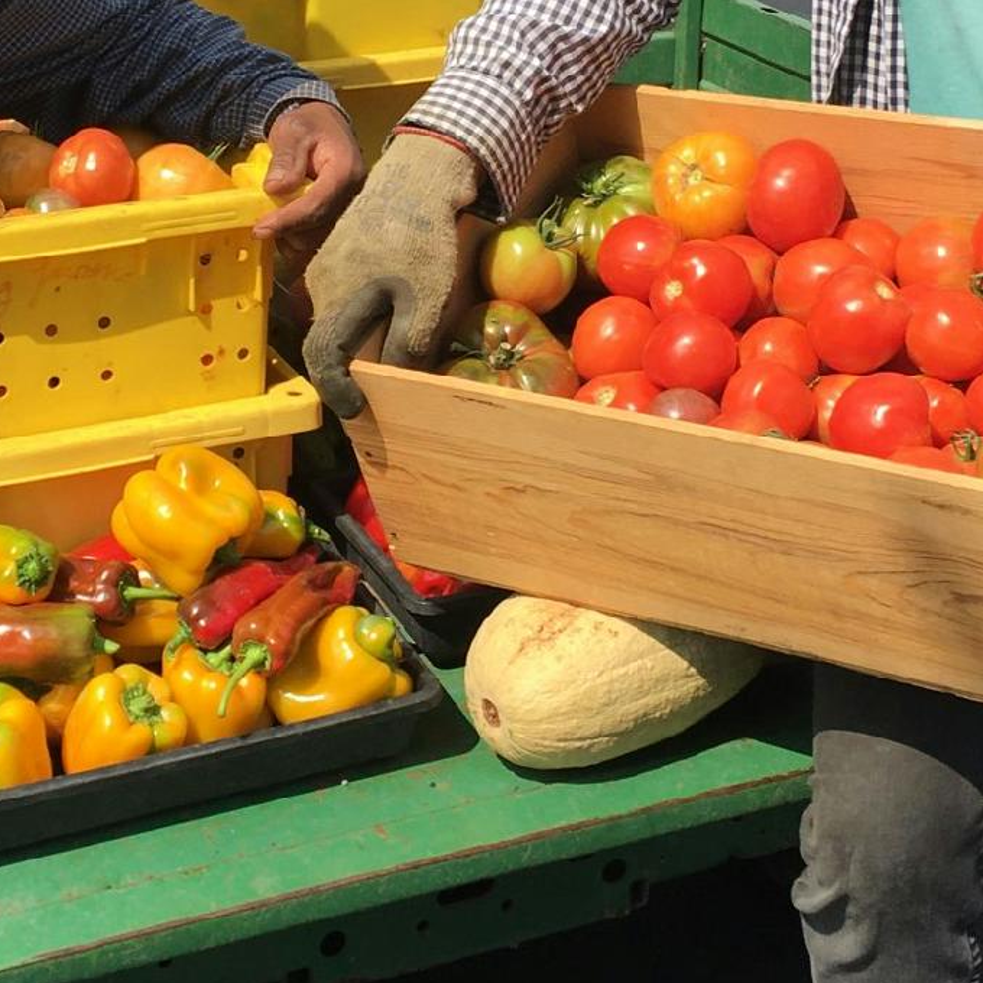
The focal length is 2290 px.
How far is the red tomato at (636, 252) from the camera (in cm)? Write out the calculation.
Edge pixels: (654, 214), (612, 294)
Physical span ~ 12.2 cm
Span in the image = sqrt((654 - 612)**2 + (294 - 214)**2) = 90 px
Distance = focal length * physical span / span in the image = 2290 * 12.2 / 90 = 310.4 cm
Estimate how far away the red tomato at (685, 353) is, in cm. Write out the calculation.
Edge pixels: (646, 346), (738, 363)
Physical span ~ 11.9 cm
Span in the image = sqrt((738 - 646)**2 + (363 - 346)**2) = 94 px
Distance = focal length * physical span / span in the image = 2290 * 11.9 / 94 = 289.9 cm
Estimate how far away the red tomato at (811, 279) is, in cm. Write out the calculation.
Edge pixels: (776, 311), (864, 253)
Physical span ~ 13.7 cm
Span in the image = sqrt((864 - 776)**2 + (311 - 253)**2) = 105 px
Distance = focal length * physical span / span in the image = 2290 * 13.7 / 105 = 298.8 cm
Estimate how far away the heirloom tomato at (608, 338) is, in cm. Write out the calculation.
Edge pixels: (570, 336), (652, 336)
Physical span ~ 10.9 cm
Span in the image = 652 - 570 = 82 px
Distance = focal length * physical span / span in the image = 2290 * 10.9 / 82 = 304.4 cm
